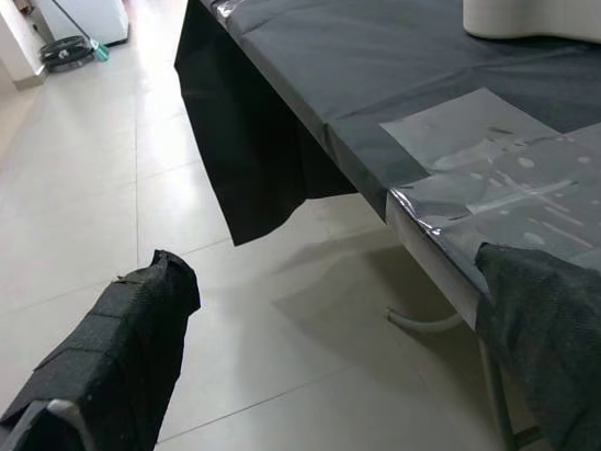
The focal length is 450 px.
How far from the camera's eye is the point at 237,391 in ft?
2.94

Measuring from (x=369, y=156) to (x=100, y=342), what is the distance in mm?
148

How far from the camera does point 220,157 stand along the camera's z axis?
0.81 m

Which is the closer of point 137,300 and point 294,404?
point 137,300

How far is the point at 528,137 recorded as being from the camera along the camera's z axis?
0.18 metres

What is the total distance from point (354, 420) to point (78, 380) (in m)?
0.83

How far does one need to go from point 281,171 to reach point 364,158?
691mm

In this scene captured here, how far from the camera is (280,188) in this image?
0.90 meters

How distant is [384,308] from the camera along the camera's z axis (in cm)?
99.4

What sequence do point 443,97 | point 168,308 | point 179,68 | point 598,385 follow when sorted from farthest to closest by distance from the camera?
point 179,68, point 443,97, point 168,308, point 598,385

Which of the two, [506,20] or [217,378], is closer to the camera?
[506,20]

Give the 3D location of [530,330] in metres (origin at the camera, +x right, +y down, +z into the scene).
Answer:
(0.043, 0.019, 0.082)

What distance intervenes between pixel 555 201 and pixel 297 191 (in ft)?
2.61

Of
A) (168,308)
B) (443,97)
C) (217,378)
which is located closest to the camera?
(168,308)

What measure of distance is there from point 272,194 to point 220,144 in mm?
156

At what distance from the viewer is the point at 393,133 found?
0.671ft

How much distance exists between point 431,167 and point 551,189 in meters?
0.04

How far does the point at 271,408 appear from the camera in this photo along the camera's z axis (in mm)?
855

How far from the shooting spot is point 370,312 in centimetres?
99.6

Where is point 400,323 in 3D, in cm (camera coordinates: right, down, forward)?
(21.3, 20.5, 94.0)

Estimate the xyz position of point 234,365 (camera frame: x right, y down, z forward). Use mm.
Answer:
(-137, 295, 947)

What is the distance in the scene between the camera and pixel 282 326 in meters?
1.01

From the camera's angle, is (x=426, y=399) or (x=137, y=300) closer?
(x=137, y=300)
